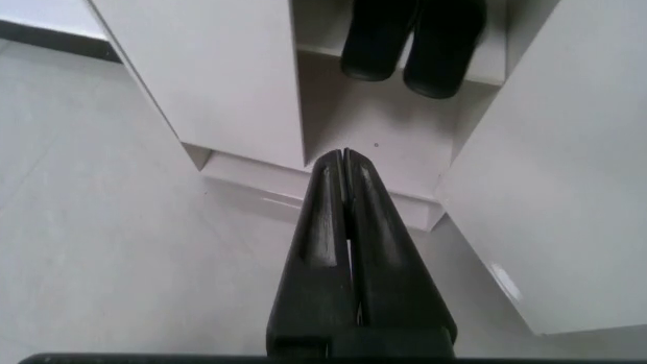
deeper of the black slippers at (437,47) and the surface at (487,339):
The surface at (487,339)
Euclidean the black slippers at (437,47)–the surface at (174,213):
64.3 cm
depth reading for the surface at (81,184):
83.1 cm
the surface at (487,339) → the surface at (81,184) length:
96.9 cm
